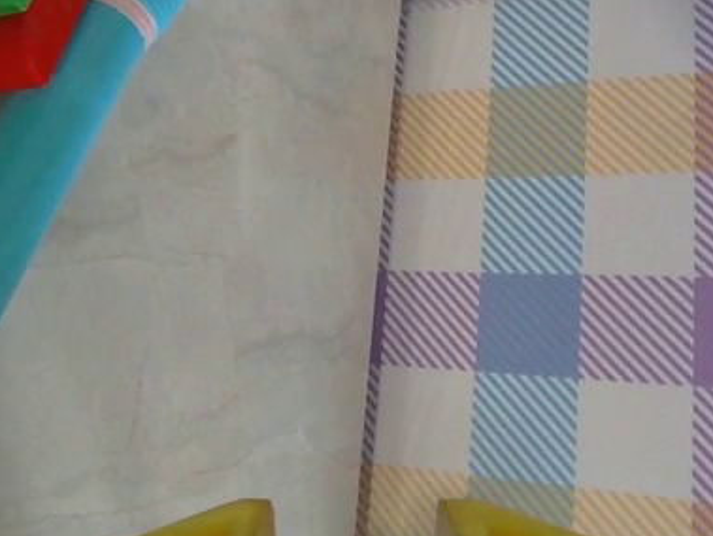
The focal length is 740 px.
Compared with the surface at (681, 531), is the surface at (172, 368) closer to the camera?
yes

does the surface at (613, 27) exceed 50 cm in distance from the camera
yes

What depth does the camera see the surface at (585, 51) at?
About 67.2 cm from the camera.

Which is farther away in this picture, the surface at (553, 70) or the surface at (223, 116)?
The surface at (553, 70), it's more distant.

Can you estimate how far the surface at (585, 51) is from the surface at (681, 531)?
That's roughly 41.4 cm.

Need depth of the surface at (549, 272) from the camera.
Roughly 65.0 cm from the viewpoint.

